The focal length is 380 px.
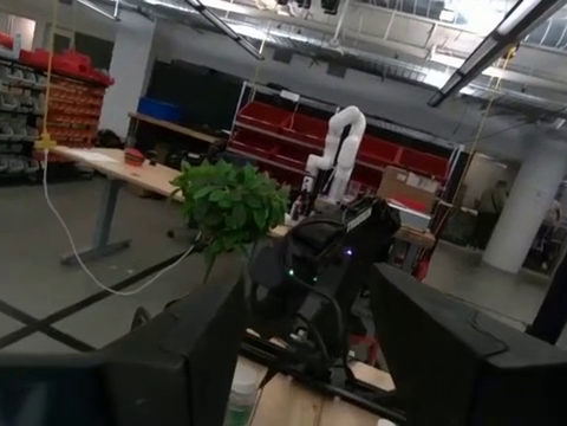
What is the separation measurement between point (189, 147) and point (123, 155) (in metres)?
1.605

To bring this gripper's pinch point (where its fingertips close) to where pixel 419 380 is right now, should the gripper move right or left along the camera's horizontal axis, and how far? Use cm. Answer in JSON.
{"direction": "right", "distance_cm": 2.0}

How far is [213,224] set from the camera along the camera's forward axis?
2.143 feet

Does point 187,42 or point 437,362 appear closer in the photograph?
point 437,362

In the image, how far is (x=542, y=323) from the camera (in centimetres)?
71.4

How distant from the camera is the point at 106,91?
188.58 inches

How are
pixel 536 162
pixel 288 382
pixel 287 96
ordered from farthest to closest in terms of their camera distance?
pixel 536 162 > pixel 287 96 > pixel 288 382

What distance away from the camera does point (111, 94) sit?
15.997 feet

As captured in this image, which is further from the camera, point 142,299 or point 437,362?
point 142,299

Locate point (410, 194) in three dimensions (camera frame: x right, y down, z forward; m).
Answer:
(0.992, -0.143, 3.012)

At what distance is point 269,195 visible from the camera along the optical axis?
0.681 m

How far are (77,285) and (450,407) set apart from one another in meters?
2.659

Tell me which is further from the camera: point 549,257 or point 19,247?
point 549,257

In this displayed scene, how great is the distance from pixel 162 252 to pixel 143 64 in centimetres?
284.9

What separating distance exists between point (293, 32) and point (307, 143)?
162.8 centimetres

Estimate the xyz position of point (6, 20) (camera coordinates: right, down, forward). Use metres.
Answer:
(-3.177, -2.202, 4.300)

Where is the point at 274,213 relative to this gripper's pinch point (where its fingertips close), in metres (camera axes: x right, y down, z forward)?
(-0.024, -0.019, 0.573)

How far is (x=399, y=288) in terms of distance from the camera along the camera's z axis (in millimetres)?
87

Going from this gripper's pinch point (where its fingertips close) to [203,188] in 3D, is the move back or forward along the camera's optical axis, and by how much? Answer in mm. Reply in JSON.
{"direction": "forward", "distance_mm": 537}

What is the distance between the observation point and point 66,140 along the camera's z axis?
4.102 meters

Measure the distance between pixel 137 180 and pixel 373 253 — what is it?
1.931m

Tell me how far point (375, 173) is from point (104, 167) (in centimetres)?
236.6

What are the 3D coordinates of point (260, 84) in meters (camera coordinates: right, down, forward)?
(-0.277, -1.526, 4.560)

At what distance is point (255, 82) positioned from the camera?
4.531m

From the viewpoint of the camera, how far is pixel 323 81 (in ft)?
16.134

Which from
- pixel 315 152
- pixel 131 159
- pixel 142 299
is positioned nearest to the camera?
pixel 142 299

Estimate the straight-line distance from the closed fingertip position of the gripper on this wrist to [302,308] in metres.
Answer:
0.478
